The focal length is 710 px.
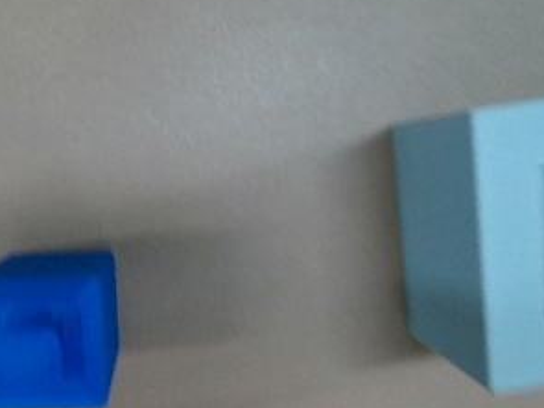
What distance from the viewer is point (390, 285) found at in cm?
30.3

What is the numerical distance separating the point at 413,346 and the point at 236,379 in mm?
76

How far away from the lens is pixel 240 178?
0.29 metres

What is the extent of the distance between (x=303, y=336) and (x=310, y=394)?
2.5 centimetres

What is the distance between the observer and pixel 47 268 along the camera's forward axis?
0.25 m

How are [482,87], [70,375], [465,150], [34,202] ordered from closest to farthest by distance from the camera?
[70,375]
[465,150]
[34,202]
[482,87]

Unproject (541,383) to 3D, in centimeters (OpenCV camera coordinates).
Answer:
(8.5, 5.7, 23.3)

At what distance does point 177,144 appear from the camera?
0.29m

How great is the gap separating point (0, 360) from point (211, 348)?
0.346 ft

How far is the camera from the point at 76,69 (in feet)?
0.93

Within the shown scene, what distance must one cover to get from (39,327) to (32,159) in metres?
0.09

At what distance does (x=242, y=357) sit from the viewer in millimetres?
296

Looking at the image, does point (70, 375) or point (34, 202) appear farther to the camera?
point (34, 202)

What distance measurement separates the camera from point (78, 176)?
28.4 centimetres

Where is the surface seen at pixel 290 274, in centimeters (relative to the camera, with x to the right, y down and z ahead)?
(0.7, 2.9, 29.7)

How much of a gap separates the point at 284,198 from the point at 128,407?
0.11m

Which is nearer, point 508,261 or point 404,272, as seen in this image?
point 508,261

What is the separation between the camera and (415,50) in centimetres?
30.1

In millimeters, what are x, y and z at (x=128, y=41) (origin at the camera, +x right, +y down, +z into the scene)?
(-57, -63, 285)

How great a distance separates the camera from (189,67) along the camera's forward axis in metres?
0.29

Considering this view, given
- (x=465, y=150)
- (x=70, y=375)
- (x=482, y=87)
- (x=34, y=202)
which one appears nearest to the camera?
(x=70, y=375)

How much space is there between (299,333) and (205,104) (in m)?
0.10

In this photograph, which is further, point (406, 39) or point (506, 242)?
point (406, 39)
